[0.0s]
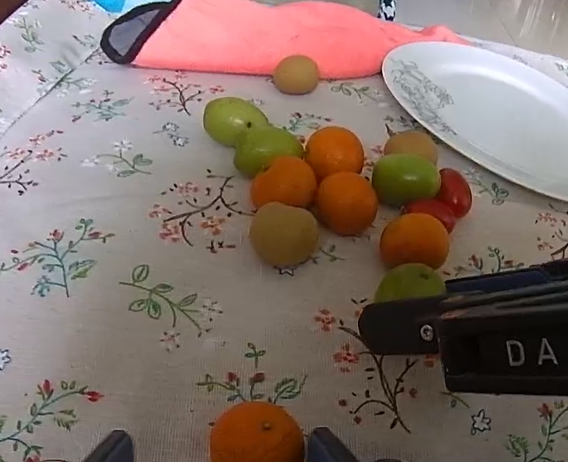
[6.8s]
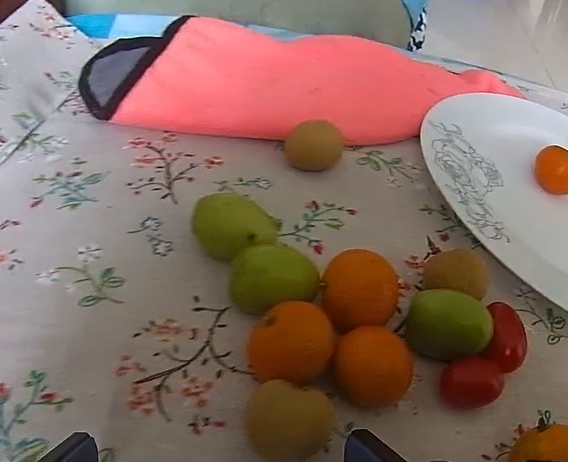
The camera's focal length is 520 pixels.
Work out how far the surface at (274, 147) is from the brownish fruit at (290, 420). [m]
0.170 metres
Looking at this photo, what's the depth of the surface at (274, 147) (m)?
0.290 metres
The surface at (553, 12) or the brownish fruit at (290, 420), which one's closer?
the brownish fruit at (290, 420)
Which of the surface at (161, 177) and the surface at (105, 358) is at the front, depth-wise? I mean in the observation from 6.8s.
the surface at (105, 358)
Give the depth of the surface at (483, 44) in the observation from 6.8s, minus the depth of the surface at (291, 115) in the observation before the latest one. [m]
0.964 metres
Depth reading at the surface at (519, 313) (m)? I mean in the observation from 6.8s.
0.223 metres
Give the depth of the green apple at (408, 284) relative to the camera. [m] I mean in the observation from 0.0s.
0.196 metres
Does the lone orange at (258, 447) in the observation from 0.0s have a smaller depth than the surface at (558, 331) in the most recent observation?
yes
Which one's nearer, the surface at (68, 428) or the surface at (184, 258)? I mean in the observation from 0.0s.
the surface at (68, 428)
